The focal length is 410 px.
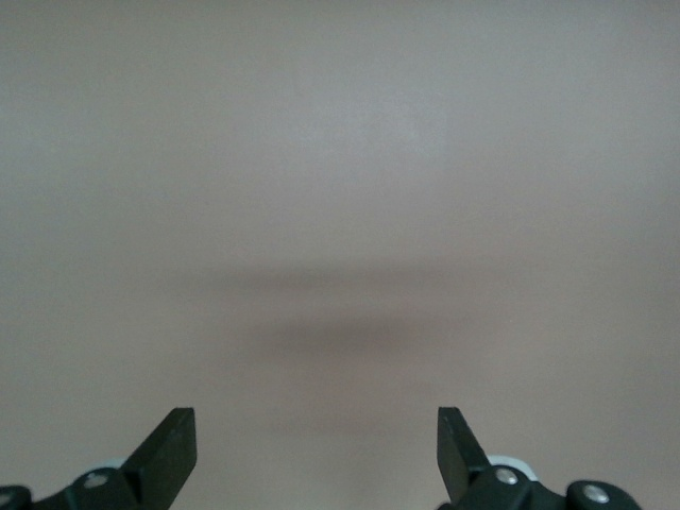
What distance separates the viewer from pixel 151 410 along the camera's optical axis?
60.2 centimetres

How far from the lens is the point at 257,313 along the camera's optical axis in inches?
22.59

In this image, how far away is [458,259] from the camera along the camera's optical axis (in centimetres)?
55.7

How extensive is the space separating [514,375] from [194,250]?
0.48 meters

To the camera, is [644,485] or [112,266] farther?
[644,485]

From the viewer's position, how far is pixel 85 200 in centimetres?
55.0

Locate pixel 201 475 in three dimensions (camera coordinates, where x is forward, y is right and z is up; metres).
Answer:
(0.619, -0.215, -0.327)

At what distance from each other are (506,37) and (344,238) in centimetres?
32.2

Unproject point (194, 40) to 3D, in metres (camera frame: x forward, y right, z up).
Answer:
(0.513, -0.186, 0.275)

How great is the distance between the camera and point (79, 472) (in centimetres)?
61.8

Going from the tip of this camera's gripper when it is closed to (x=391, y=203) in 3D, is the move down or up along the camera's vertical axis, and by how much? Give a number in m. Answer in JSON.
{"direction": "up", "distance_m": 0.136}

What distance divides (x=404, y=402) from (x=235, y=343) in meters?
0.26

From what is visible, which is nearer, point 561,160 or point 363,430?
point 561,160

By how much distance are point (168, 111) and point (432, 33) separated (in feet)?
1.15

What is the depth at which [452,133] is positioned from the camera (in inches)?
20.81

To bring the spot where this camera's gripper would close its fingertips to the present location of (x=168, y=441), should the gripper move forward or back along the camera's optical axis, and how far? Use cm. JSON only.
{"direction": "back", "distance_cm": 3.6}

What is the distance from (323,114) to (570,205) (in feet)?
1.13

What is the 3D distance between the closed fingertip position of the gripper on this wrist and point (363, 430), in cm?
47.9

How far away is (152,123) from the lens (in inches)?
20.92

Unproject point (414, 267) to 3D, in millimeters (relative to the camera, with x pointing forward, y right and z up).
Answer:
(559, 97, -10)

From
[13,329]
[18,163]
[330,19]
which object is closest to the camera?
[330,19]

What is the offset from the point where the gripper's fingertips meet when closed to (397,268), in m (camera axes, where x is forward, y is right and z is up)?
(0.395, 0.084, 0.051)

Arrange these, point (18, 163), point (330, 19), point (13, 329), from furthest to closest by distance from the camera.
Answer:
point (13, 329) > point (18, 163) > point (330, 19)

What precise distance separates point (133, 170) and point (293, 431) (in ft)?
1.41

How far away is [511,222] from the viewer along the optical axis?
0.55m

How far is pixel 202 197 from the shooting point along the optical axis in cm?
54.7

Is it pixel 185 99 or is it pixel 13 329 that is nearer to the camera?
pixel 185 99
